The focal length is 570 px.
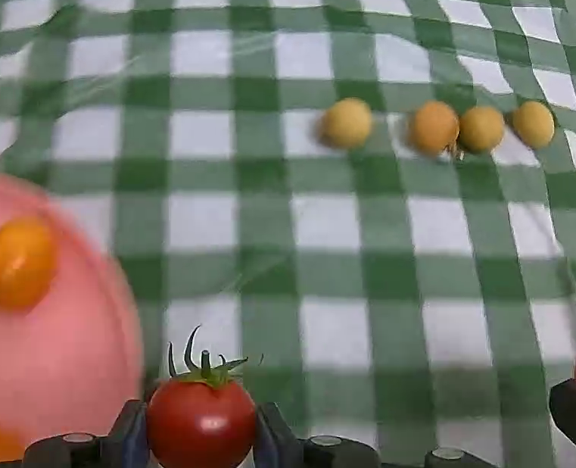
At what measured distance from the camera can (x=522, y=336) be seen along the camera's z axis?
25.9cm

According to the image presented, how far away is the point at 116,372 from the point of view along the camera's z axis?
8.27 inches

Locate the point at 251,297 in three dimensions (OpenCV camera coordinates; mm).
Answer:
(-16, 29, 252)

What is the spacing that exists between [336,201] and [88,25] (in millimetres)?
188

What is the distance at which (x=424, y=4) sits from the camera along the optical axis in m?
0.36

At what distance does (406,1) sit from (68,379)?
1.051 ft

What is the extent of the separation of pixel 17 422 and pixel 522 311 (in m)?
0.24

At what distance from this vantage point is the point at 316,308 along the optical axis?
25.3cm

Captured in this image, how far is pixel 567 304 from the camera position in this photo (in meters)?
0.27

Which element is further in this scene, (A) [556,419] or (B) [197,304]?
(B) [197,304]

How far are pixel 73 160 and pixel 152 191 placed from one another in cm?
4.8

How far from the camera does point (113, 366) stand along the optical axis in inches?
8.34

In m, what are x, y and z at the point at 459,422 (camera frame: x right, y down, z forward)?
(0.079, 0.082, 0.234)

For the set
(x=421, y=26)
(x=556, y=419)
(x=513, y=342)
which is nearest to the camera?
(x=556, y=419)

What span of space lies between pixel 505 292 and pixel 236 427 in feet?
0.62

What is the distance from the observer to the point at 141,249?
0.26 m

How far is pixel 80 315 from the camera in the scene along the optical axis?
226 mm

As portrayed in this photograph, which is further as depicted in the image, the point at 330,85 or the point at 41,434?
the point at 330,85

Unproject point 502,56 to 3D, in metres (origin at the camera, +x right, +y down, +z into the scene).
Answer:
(0.150, -0.122, 0.354)

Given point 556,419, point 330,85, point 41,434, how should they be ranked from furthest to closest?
point 330,85 → point 41,434 → point 556,419

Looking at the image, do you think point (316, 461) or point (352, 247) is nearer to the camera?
point (316, 461)

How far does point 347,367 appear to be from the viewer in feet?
0.79

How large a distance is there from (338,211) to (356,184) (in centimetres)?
2.0
